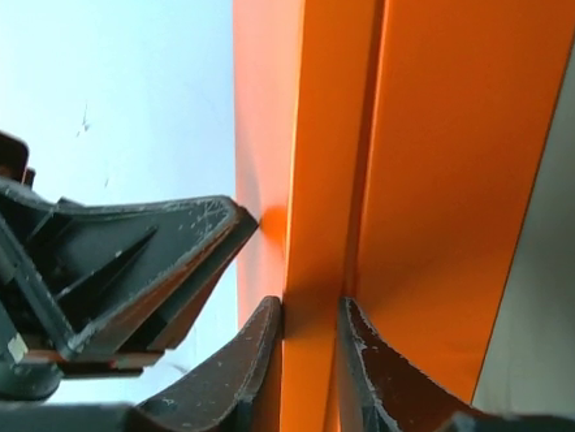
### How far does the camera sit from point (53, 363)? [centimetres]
Somewhere near 20.5 centimetres.

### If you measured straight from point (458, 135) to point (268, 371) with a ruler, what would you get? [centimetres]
approx 7.2 centimetres

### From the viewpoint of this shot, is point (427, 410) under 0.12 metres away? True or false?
True.

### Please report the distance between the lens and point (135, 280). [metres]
About 0.214 metres.

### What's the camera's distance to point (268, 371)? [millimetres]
Maybe 97 millimetres.

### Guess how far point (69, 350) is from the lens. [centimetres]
I'd estimate 19.8 centimetres.

